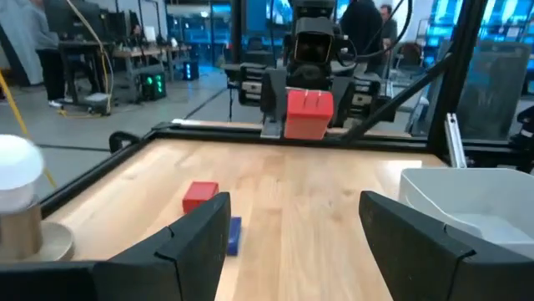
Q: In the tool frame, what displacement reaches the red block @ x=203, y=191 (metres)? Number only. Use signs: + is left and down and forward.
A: [0.12, 0.15, 0.29]
